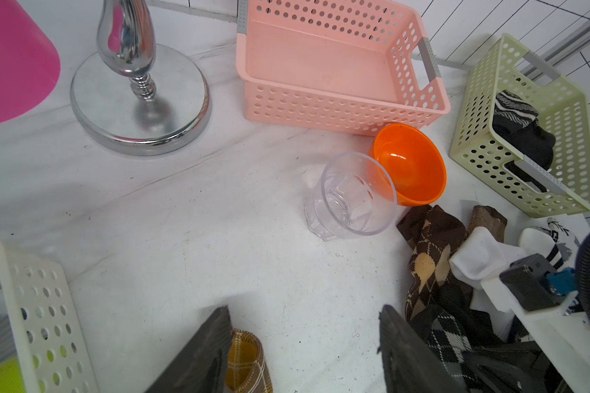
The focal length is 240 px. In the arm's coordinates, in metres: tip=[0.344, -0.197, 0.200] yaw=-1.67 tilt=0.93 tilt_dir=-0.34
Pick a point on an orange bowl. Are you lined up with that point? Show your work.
Orange bowl: pixel (402, 149)
Where the gripper would land, going straight down: (243, 302)
Offset right in the image ≈ 0.209 m
Offset up in the image ≈ 0.189 m
Image right, in the arm's axes = (cos(yaw), sin(yaw)) = (cos(-1.67), sin(-1.67)) = (-0.099, -0.995)
Image up, in the arm's axes = (-sin(yaw), cos(yaw)) = (0.995, -0.099)
Move = offset right · image right + offset up · image up = 0.209 · (-0.099, -0.995) + 0.189 · (0.995, -0.099) = (0.167, -0.227) m
Target = tip + move = (0.344, -0.197) + (0.167, -0.227) = (0.511, -0.424) m
Length of the move = √(0.167² + (-0.227)²) = 0.282 m
Lined up (within 0.02 m)? 0.282 ≥ 0.02, so no
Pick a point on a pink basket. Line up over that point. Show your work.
Pink basket: pixel (328, 41)
Where the gripper would land, going straight down: (243, 302)
Offset right in the image ≈ 0.115 m
Offset up in the image ≈ 0.395 m
Image right, in the arm's axes = (cos(yaw), sin(yaw)) = (cos(-1.67), sin(-1.67)) = (-0.099, -0.995)
Image up, in the arm's axes = (-sin(yaw), cos(yaw)) = (0.995, -0.099)
Move = offset right · image right + offset up · image up = 0.115 · (-0.099, -0.995) + 0.395 · (0.995, -0.099) = (0.382, -0.154) m
Target = tip + move = (0.344, -0.197) + (0.382, -0.154) = (0.726, -0.351) m
Length of the move = √(0.382² + (-0.154)²) = 0.412 m
Lined up before the move (within 0.02 m)? 0.412 ≥ 0.02, so no
